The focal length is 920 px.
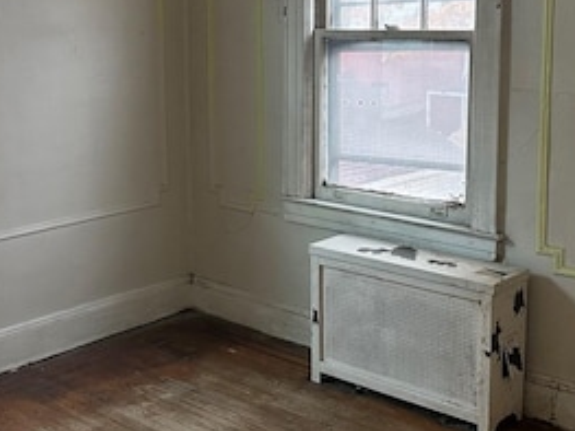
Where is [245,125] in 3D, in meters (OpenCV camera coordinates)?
(-0.20, -0.42, 4.26)

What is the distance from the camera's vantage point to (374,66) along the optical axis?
3.82 m

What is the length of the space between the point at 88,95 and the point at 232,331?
1305 millimetres

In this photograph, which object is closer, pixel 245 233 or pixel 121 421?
pixel 121 421

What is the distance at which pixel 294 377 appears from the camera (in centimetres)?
388

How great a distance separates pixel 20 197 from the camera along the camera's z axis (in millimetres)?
3785

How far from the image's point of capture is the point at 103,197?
416cm

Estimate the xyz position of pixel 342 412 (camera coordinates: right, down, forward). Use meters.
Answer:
(0.19, 0.74, 3.57)

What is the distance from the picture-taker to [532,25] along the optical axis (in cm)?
336

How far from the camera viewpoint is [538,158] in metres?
3.44

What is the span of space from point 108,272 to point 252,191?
77 centimetres

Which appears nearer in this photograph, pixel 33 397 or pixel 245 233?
pixel 33 397

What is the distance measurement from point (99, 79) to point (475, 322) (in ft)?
6.24

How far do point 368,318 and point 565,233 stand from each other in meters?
0.78

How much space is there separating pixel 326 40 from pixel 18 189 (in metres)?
1.46

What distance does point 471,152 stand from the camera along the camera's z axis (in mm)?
3582

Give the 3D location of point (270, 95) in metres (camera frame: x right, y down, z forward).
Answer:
(-0.08, -0.54, 4.13)

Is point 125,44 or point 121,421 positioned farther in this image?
point 125,44

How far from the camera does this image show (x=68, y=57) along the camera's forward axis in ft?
12.7

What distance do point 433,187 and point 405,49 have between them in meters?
0.56

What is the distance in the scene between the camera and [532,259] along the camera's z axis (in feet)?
11.5
